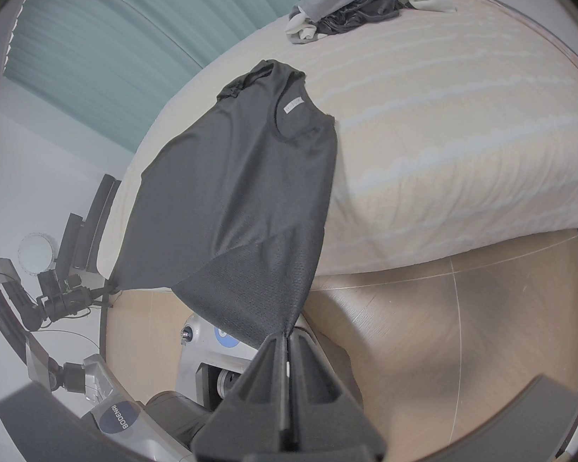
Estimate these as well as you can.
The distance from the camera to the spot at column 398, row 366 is thirty-seven centimetres.
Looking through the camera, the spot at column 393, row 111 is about sixteen centimetres away.
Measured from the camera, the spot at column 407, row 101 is sixteen centimetres away.
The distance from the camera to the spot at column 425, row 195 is fifteen centimetres.
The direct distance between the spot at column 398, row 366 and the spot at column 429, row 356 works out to nine centimetres.
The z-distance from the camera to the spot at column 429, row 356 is thirty-five centimetres.
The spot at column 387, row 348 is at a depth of forty-one centimetres.
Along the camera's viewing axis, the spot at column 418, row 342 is thirty-eight centimetres out.
